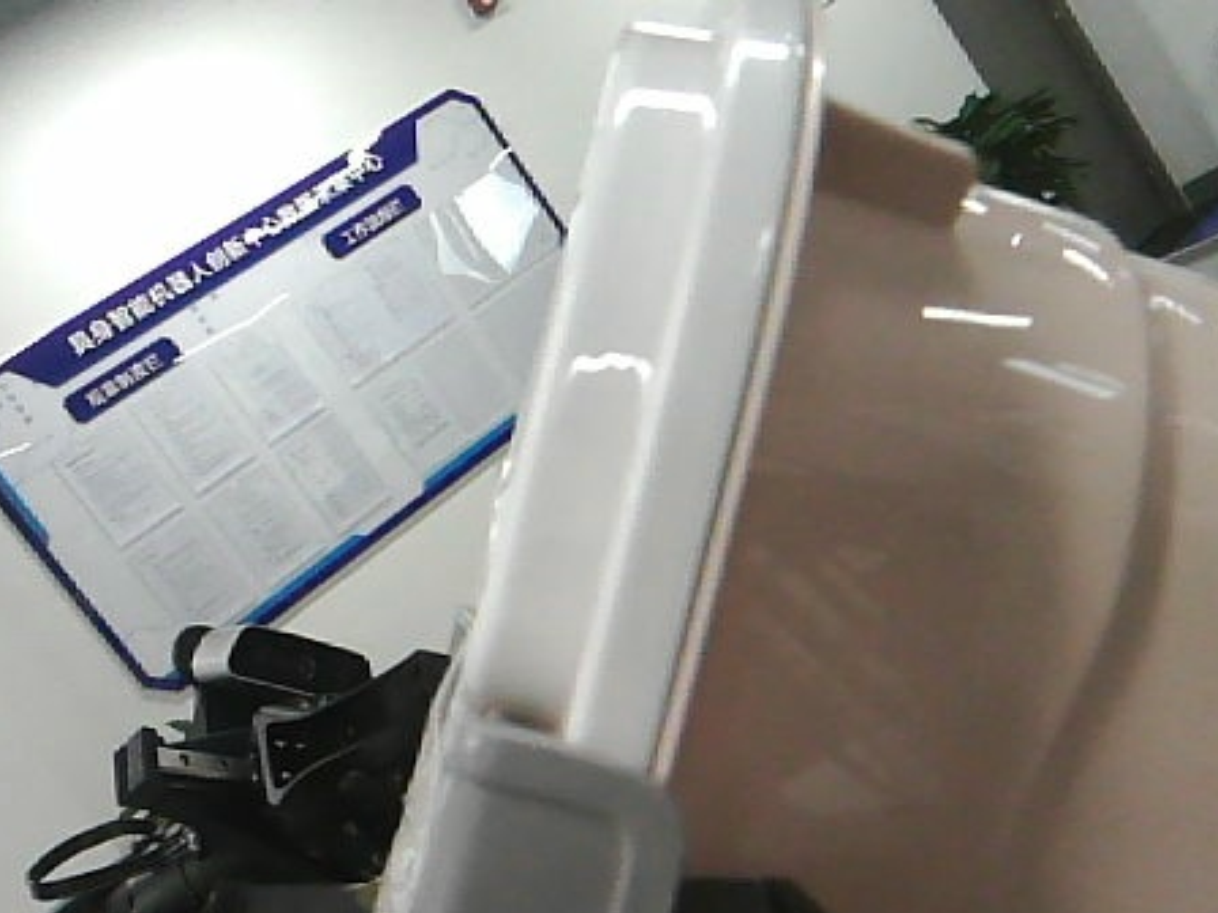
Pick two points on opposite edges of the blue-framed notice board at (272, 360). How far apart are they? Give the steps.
Physical span ≈ 80.6 cm
Edges: (196, 246), (388, 533)
Span in pixels = √((388 - 196)² + (533 - 246)²) = 345 px
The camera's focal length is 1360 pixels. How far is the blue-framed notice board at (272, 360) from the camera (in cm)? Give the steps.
Distance from the camera = focal length · physical span / span in pixels = 1360 · 80.6 / 345 = 317.7 cm
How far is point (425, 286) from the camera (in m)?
3.374
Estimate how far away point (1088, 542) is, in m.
0.128
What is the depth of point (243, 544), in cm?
315.2
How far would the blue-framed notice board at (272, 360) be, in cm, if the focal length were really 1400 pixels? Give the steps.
Distance from the camera = focal length · physical span / span in pixels = 1400 · 80.6 / 345 = 327.1 cm
